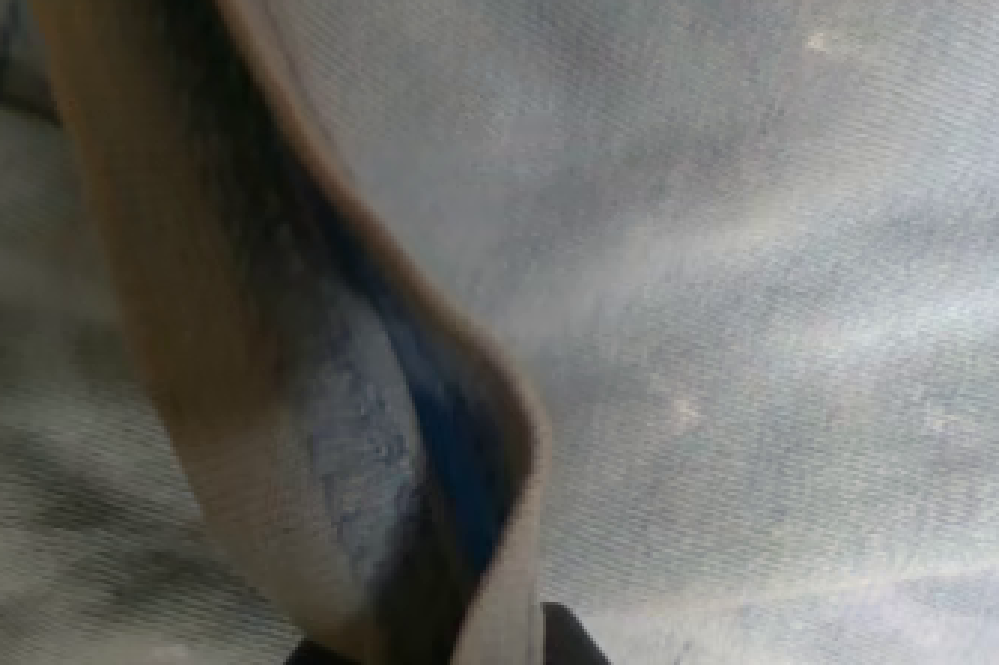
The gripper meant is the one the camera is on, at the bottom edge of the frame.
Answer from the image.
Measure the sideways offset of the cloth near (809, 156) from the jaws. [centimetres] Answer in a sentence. Lining my fingers up with the cloth near (809, 156) takes a sideways move of 4.3 centimeters right.
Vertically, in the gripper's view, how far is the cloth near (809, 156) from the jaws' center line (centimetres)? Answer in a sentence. According to the wrist camera, the cloth near (809, 156) sits relative to the claw's center line at 3.6 centimeters up.
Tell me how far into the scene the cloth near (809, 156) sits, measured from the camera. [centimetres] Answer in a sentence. The estimated depth of the cloth near (809, 156) from the camera is 11.6 centimeters.
